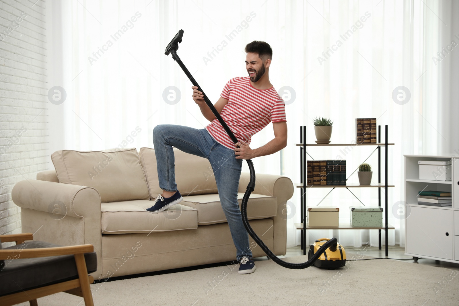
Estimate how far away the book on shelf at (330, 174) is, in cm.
343.2
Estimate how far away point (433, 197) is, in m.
3.002
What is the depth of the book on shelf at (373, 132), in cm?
343.2
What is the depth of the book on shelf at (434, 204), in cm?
301.6
